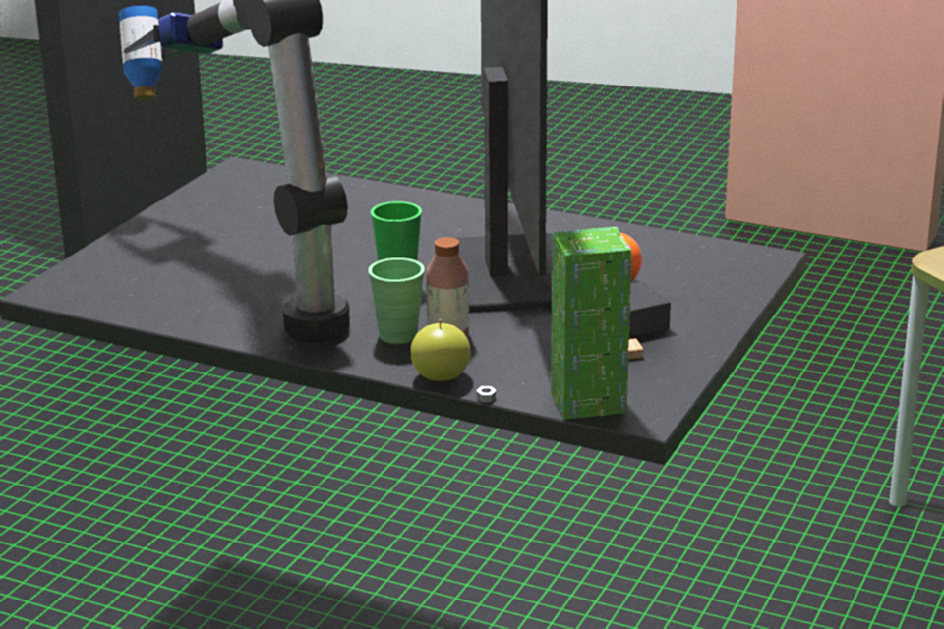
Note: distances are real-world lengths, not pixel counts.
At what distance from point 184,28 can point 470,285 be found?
0.53m

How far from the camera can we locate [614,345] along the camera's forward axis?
6.778 ft

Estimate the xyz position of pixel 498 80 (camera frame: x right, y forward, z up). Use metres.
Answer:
(0.033, 2.311, 0.294)

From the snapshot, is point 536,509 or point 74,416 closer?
point 536,509

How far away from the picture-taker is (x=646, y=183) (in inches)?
178.33

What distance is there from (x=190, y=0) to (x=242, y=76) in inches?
40.23

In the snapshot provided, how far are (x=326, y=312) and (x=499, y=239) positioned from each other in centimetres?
26.7

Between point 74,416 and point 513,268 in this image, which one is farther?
point 74,416

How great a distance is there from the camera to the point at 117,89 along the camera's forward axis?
13.410ft

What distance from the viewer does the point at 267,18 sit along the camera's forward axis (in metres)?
2.13

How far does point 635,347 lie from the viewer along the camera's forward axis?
2.23 metres

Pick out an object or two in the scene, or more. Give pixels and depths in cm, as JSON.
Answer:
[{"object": "monitor", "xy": [512, 160], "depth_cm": 232.3}, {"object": "bottle", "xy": [142, 59], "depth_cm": 255.9}]

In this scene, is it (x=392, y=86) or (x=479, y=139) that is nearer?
(x=479, y=139)

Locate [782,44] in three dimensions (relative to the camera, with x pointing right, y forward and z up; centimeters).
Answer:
(68.8, 408.0, 59.8)

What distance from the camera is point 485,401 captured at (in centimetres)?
213.4

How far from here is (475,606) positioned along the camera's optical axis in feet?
9.56

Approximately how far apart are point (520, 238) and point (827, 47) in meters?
1.73

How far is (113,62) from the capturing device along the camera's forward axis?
13.306 feet
